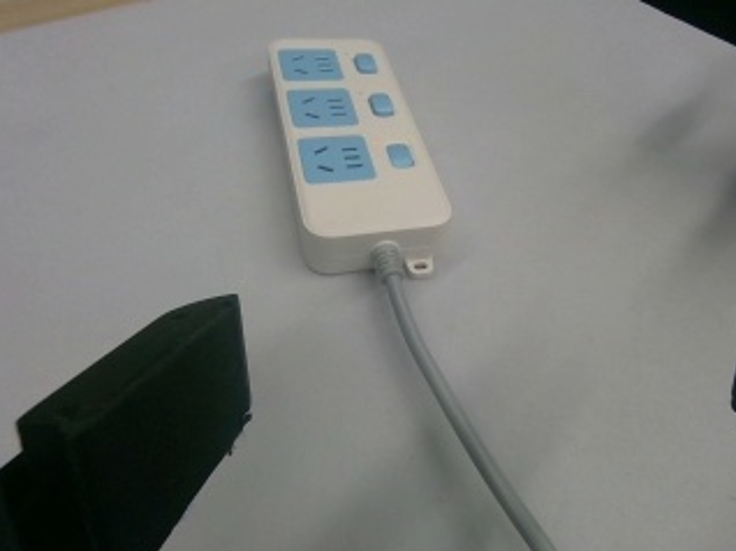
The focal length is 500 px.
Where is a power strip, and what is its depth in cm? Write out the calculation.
Position in the image: (371, 195)
Edges: (290, 168), (425, 146)
Size in pixels = √((425 − 290)² + (168 − 146)²) = 137 px
Actual size ≈ 7.2 cm
Distance = focal length × actual size ÷ size in pixels = 500 × 7.2 ÷ 137 = 26.3 cm
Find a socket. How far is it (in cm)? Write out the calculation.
Position in the image: (320, 107)
Edges: (290, 107), (352, 107)
Size in pixels = 352 − 290 = 62 px
Actual size ≈ 3.3 cm
Distance = focal length × actual size ÷ size in pixels = 500 × 3.3 ÷ 62 = 26.6 cm
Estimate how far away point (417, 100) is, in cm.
34.0
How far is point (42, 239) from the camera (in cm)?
22.7
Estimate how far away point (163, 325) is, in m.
0.076
